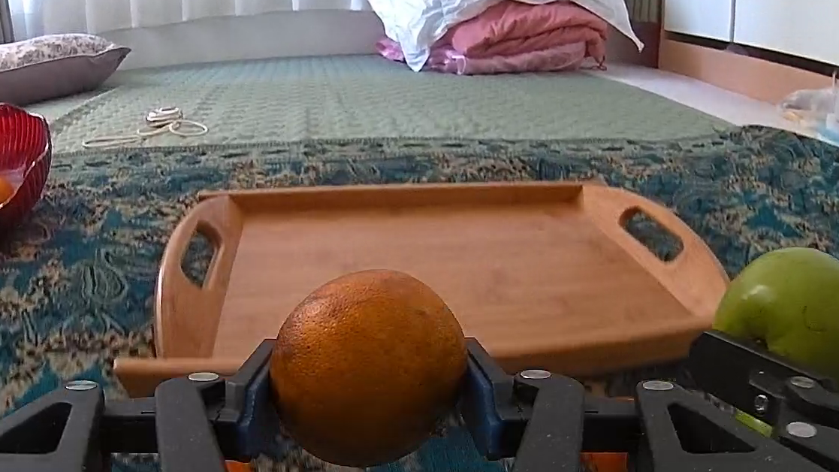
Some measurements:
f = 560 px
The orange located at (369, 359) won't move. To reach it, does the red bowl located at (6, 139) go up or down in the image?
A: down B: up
A: down

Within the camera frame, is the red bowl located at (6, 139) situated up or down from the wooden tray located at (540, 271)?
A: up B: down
A: up

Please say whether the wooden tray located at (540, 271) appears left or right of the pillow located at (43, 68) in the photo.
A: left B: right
B: right

